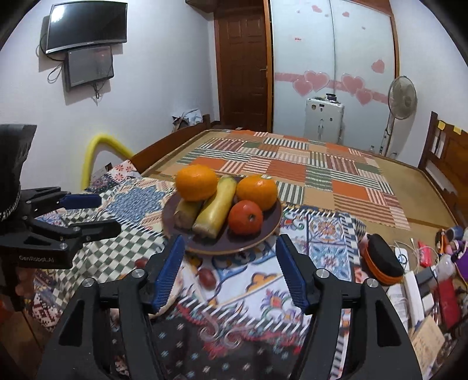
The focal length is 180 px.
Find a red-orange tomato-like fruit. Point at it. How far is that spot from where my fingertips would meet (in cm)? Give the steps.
Where the fingertips would meet: pixel (229, 243), depth ≈ 12.9 cm
Red-orange tomato-like fruit: pixel (246, 215), depth ≈ 23.1 cm
Ahead = object depth - fingertip depth = 23.1 - 12.9 = 10.2 cm
Right of the fingertips ≈ 2.2 cm
Down from the fingertips ≈ -0.9 cm
Straight-line distance = sqrt(ahead^2 + right^2 + down^2) = sqrt(10.2^2 + 2.2^2 + (-0.9)^2) = 10.5 cm
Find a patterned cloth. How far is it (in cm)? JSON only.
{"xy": [314, 173], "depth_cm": 77.7}
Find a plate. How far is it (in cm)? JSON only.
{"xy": [228, 243], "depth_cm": 24.1}
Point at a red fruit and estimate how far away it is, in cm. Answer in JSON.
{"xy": [207, 279], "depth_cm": 19.3}
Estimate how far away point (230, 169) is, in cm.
83.1
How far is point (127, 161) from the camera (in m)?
0.749
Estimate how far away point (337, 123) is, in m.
1.342
